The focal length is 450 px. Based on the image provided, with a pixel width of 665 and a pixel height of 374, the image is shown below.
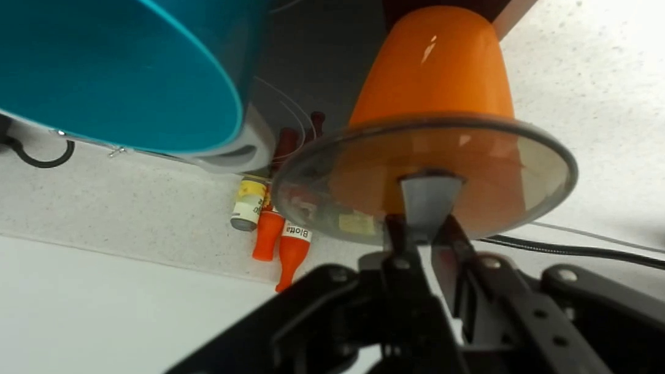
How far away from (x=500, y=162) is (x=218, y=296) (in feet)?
1.34

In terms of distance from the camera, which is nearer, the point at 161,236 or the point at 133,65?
the point at 133,65

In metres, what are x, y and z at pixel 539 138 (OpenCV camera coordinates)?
(0.056, -0.013, 0.121)

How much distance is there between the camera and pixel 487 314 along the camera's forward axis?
113 millimetres

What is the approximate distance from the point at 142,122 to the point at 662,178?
1.105 ft

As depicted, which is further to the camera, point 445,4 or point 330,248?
point 330,248

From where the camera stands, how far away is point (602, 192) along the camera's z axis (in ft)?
1.18

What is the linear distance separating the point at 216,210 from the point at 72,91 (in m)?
0.33

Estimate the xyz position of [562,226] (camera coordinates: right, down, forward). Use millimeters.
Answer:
(233, 40, 455)

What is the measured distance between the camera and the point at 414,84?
0.513 ft

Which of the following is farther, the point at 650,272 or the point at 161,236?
the point at 650,272

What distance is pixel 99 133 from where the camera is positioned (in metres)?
0.18

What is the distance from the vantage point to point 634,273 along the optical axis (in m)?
0.54

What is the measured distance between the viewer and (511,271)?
12.4cm

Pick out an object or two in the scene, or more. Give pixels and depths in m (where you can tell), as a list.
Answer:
- orange cup (435,69): 0.158 m
- glass lid (363,173)

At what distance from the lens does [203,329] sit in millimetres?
475

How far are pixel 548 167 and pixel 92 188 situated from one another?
1.548ft

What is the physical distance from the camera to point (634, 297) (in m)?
0.11
